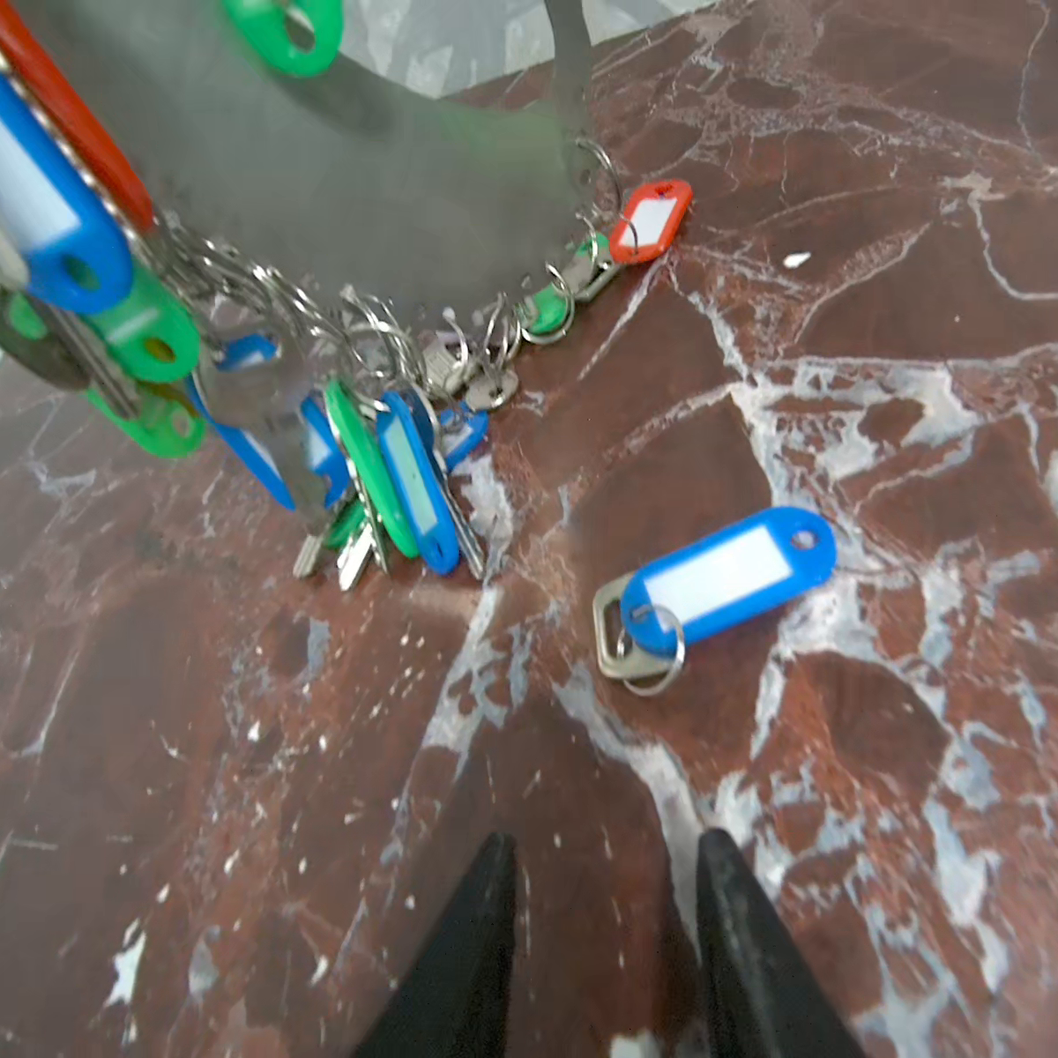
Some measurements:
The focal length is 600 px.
With depth measured from the camera, does `depth(the red tag at x=653, y=211) < depth(the blue tag at x=771, y=556)` hold?
Answer:
no
If a point cloud filter discards everything nearer than a cutoff distance, which of the red tag at x=653, y=211 or the blue tag at x=771, y=556 could survive while the other is cut?
Answer:
the red tag
